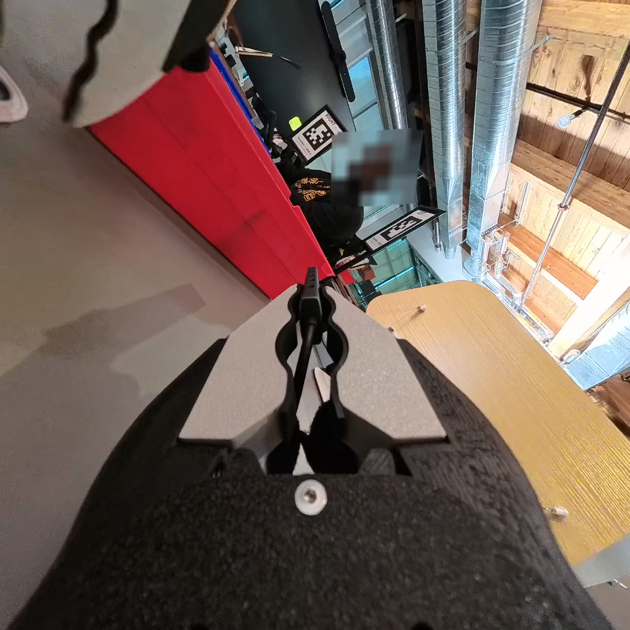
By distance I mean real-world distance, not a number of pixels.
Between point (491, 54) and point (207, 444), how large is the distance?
144.97 inches

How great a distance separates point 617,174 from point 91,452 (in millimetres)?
4094

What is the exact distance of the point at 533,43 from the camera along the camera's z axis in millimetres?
2230

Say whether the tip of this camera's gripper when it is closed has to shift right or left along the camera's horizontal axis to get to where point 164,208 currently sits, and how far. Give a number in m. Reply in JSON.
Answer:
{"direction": "left", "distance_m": 0.145}

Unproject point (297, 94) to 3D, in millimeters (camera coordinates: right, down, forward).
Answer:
(-208, -2666, 3193)

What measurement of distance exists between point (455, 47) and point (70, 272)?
4080 mm

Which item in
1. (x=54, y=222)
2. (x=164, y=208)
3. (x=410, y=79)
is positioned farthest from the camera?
(x=410, y=79)

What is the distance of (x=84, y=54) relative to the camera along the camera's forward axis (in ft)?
0.87

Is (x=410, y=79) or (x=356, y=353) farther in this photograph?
(x=410, y=79)

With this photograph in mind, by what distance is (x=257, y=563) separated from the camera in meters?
0.04

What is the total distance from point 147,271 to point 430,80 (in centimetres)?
430.4

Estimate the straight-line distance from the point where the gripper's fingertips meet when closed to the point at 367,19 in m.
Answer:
5.61

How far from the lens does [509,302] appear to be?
4636 millimetres

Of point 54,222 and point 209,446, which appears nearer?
point 209,446

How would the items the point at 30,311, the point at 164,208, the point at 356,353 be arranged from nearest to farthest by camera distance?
the point at 356,353, the point at 30,311, the point at 164,208

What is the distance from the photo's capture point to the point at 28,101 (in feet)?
0.55

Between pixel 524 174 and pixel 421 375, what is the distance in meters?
4.33

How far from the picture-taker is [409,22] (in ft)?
12.15

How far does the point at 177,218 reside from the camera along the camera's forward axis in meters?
0.27

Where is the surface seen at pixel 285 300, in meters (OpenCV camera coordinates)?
(-0.013, -0.006, 0.116)

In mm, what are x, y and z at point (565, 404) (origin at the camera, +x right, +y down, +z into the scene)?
(315, 113, 333)

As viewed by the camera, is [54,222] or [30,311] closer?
[30,311]

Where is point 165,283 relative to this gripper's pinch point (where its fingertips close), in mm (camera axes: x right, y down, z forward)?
(-113, -8, 49)

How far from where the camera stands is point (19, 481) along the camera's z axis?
0.279ft

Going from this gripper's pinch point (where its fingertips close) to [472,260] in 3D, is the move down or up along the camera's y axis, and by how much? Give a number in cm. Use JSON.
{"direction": "up", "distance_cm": 97.8}

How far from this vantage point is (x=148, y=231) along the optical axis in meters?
0.21

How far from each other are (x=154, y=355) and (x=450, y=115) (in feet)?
14.23
